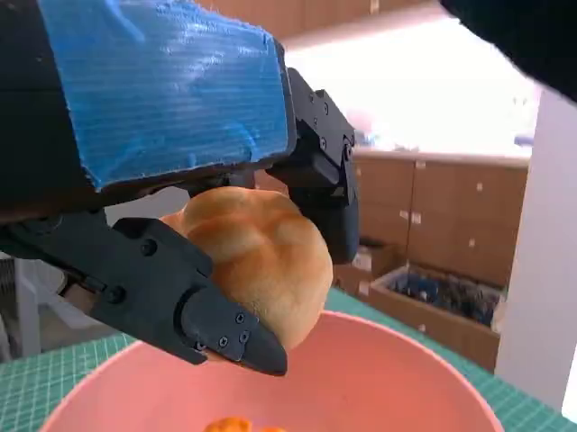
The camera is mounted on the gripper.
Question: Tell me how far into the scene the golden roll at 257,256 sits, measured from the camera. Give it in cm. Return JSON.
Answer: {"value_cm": 11.8}

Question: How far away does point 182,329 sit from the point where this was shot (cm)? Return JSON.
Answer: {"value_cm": 9.3}

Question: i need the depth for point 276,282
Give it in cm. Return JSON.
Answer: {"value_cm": 11.9}

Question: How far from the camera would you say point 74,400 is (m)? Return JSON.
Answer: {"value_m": 0.155}

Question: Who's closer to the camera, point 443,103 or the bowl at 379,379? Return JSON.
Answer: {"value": "bowl at 379,379"}

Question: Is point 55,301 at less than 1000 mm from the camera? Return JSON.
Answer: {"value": true}

